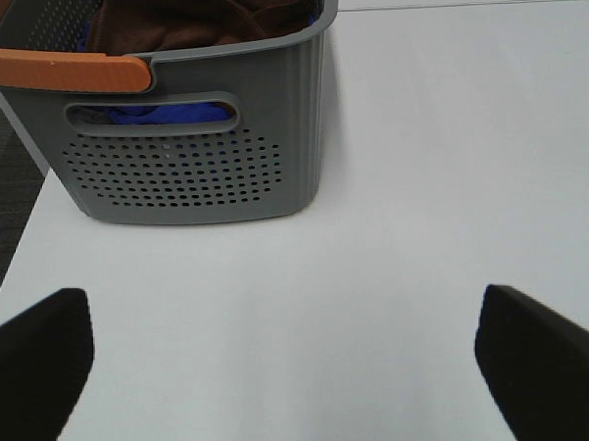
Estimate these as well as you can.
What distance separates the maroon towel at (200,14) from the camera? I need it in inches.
Maybe 17.7 inches.
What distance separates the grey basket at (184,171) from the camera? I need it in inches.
Maybe 14.9 inches.
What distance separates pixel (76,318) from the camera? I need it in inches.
Maybe 4.4 inches.
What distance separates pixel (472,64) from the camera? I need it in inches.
Maybe 23.0 inches.
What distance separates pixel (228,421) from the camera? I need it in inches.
Maybe 13.4 inches.
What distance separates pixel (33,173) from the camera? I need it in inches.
Maybe 57.0 inches.
